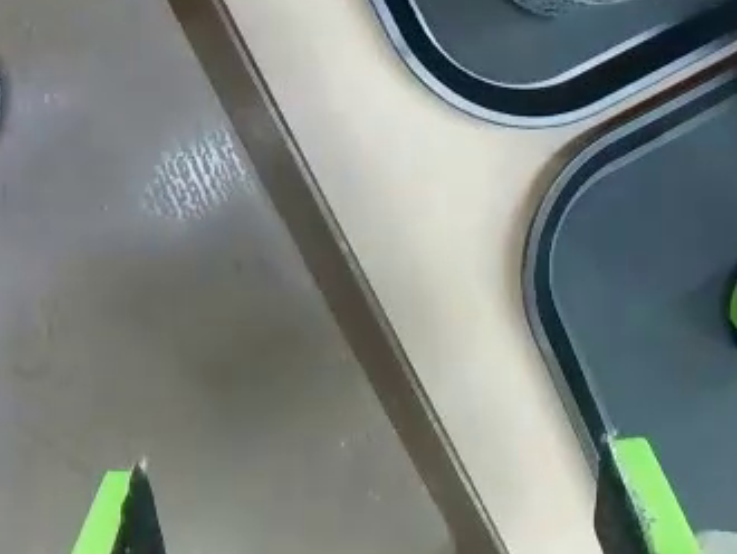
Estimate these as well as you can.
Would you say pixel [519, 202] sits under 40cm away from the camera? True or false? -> true
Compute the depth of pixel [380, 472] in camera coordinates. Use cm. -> The depth is 33cm.
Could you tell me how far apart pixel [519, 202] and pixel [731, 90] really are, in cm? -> It comes to 10cm.
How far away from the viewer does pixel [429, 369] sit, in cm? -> I'd estimate 32cm.
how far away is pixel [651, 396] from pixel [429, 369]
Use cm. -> My estimate is 10cm.
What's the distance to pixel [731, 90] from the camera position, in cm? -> Roughly 30cm.
